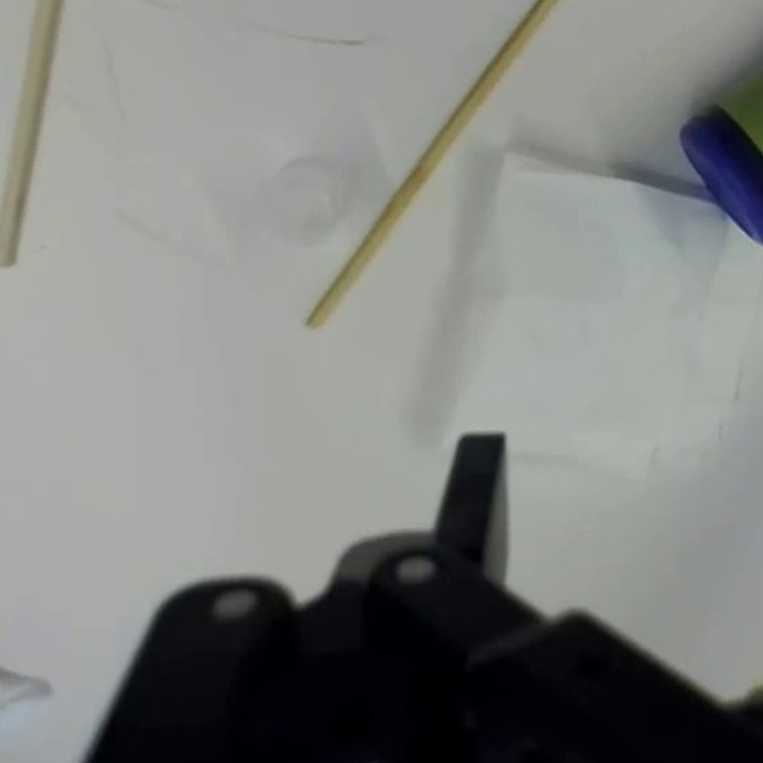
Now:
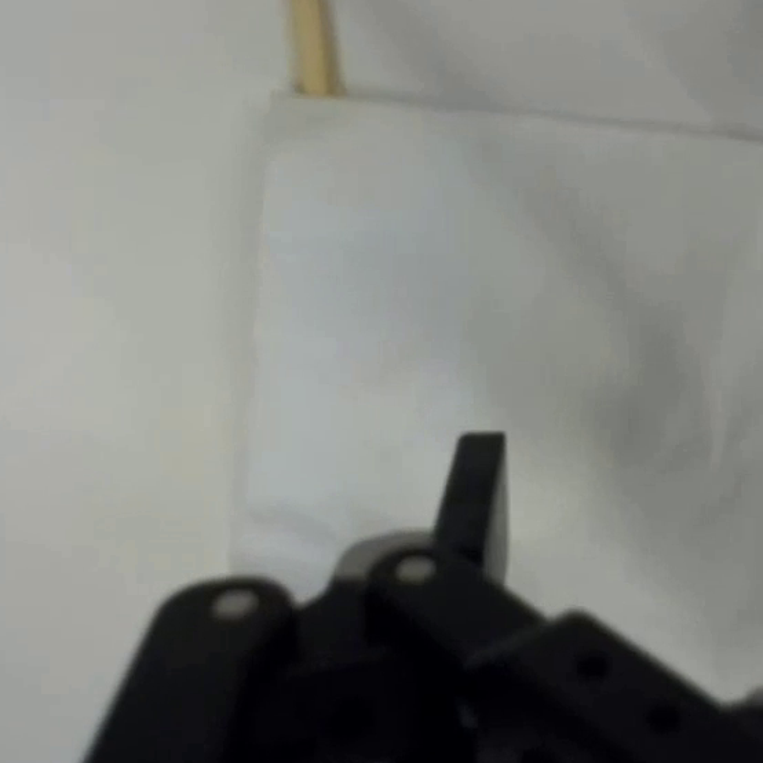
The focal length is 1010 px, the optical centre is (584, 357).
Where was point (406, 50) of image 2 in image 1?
[69, 142]
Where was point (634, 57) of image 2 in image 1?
[192, 189]
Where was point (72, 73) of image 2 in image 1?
out of view
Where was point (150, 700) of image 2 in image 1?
on the gripper
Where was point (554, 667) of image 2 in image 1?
on the gripper
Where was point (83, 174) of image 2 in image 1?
out of view
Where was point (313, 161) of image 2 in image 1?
[0, 177]
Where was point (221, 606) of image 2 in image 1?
on the gripper
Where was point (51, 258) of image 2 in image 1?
out of view
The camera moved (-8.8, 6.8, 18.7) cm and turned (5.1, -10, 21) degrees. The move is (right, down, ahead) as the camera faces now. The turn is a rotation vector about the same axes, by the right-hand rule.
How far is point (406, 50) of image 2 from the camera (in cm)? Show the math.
Match in image 1: (69, 142)
Lens distortion: small
With the camera's turn undone = (69, 142) rotated by (-5.1, 10, -21) degrees = (251, 397)
Parallax in y = 397 - 50 = 347 px
Pixels from centre = 397 - 357 = 40 px
Depth = (focal length * move down - pixels from centre * move ahead) / parallax = (1010 * 6.8 - 40 * 18.7) / 347 = (6868 - 748) / 347 = 6120 / 347 = 17.6 cm
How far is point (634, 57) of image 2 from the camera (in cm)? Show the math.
Match in image 1: (192, 189)
Lens distortion: small
With the camera's turn undone = (192, 189) rotated by (-5.1, 10, -21) degrees = (366, 396)
Parallax in y = 396 - 57 = 339 px
Pixels from centre = 396 - 357 = 39 px
Depth = (focal length * move down - pixels from centre * move ahead) / parallax = (1010 * 6.8 - 39 * 18.7) / 339 = (6868 - 729.3) / 339 = 6138.7 / 339 = 18.1 cm
